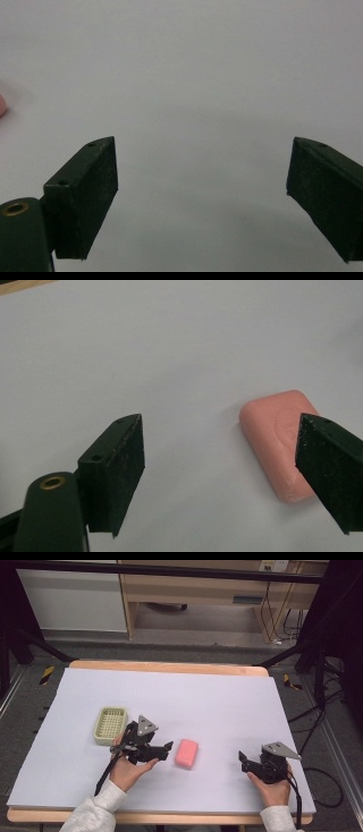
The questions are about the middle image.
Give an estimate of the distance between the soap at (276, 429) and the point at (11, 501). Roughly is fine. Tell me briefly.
Roughly 0.19 m in a straight line.
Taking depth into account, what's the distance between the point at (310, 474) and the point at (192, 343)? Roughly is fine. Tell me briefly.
The distance is about 0.20 m.
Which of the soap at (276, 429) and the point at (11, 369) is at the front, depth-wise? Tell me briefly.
Should be the soap at (276, 429).
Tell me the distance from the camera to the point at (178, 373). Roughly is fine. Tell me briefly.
The point at (178, 373) sits about 0.24 m away.
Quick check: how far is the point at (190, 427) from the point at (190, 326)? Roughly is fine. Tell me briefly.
About 0.13 m, straight-line.
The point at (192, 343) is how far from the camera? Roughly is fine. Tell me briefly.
Approximately 0.26 m.
